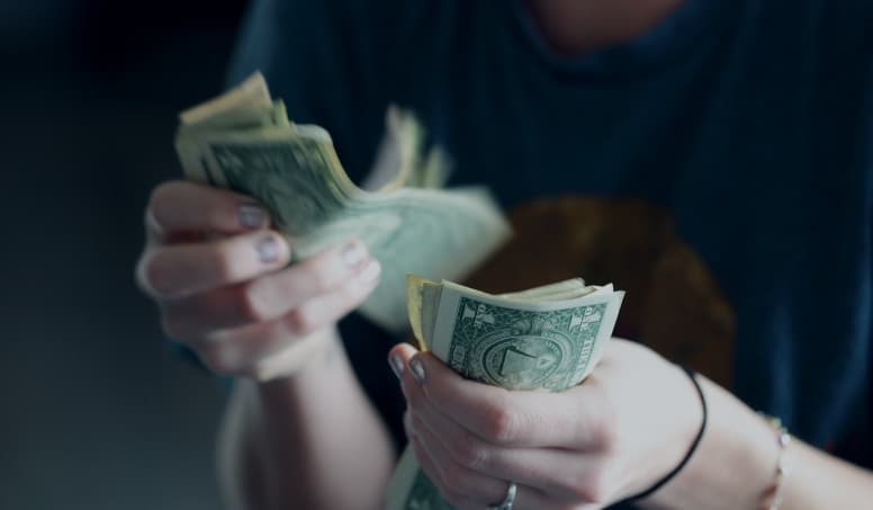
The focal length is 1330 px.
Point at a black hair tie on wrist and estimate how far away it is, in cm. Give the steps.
Location: (690, 449)
Edges: (642, 499), (702, 388)
Size in the image = sqrt((702 - 642)^2 + (499 - 388)^2) = 126 px
Actual size ≈ 5.2 cm
Depth = focal length * actual size / size in the image = 1330 * 5.2 / 126 = 54.9 cm
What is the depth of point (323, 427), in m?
0.672
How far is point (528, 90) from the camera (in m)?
0.709
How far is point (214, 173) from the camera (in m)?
0.539
